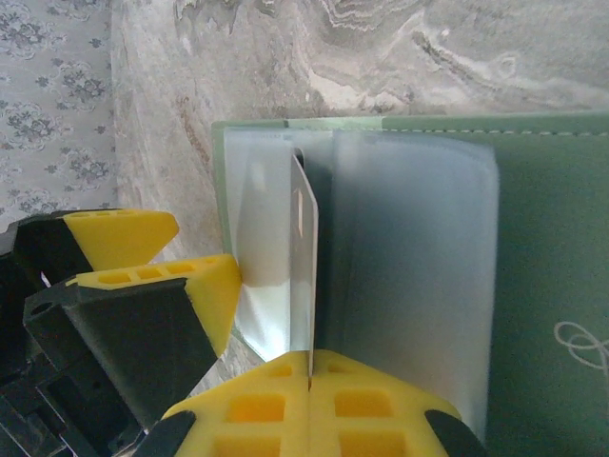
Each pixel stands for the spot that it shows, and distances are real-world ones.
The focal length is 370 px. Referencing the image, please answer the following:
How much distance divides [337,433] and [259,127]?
123 mm

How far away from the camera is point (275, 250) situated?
0.140 metres

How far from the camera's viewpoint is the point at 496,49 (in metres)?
0.071

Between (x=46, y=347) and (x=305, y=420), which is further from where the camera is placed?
(x=46, y=347)

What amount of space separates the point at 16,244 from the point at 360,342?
168 mm

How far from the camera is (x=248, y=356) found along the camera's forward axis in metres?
0.185

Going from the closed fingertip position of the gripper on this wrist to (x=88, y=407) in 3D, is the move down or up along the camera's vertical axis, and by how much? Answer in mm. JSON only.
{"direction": "down", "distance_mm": 25}

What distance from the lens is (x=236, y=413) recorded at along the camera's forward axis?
0.232ft

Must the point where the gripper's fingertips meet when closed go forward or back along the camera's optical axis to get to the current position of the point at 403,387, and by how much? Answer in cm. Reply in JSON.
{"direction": "back", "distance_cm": 2.2}

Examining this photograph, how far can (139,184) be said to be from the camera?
385mm

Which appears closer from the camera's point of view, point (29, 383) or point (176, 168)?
point (29, 383)

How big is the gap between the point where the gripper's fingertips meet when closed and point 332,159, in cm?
5.8

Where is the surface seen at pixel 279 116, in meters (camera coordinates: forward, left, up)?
(0.140, 0.010, 0.042)

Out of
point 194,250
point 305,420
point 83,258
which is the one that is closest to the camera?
point 305,420

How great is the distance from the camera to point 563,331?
0.065 m

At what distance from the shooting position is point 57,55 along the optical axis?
1.592 feet

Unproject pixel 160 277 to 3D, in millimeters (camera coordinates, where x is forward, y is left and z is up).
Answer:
(133, 52, -17)

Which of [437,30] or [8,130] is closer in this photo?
[437,30]

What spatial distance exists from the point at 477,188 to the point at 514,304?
2.4 centimetres

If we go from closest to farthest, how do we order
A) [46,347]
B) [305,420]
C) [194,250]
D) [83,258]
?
[305,420]
[46,347]
[83,258]
[194,250]

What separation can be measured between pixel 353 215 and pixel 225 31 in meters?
0.124

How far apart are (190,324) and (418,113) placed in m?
0.103

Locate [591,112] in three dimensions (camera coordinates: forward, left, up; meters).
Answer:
(0.059, -0.046, 0.019)

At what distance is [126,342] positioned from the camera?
12.0cm

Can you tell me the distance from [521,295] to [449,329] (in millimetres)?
16

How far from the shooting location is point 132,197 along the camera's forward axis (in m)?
0.425

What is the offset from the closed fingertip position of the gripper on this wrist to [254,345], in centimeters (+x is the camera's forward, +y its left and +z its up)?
(7.8, 2.5, -1.8)
